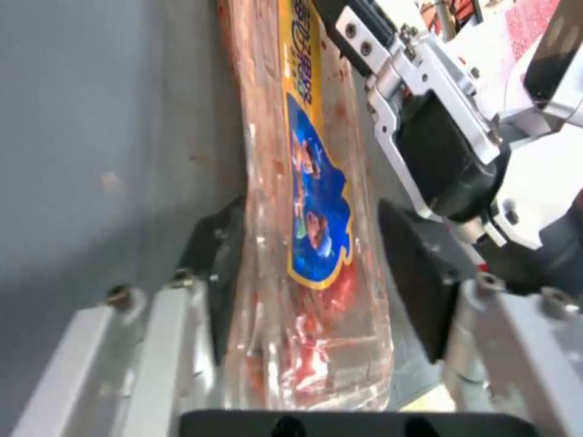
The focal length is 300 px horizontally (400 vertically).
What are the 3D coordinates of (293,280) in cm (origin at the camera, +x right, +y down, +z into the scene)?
(0.1, 1.8, 11.9)

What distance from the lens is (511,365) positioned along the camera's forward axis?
0.06 metres

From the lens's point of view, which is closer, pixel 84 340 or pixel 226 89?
pixel 84 340

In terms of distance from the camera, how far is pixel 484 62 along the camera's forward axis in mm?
317

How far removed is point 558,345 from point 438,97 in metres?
0.08

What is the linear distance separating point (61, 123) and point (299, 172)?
0.282ft

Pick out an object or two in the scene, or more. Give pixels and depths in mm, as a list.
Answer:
- box [303, 152]: 135 mm

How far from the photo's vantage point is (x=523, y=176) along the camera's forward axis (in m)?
0.12

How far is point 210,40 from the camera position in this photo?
148mm

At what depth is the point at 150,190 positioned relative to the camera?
109mm

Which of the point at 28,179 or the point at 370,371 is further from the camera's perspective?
the point at 370,371

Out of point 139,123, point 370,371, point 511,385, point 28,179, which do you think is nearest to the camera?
point 511,385

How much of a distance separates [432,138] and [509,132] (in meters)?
0.04

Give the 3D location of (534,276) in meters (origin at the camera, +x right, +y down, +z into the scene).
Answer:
(0.109, 0.019, 0.131)

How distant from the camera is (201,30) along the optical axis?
14.5cm

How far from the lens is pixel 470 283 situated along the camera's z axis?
78 millimetres

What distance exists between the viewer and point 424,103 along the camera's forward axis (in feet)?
0.41

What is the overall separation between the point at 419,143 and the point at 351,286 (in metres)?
0.06
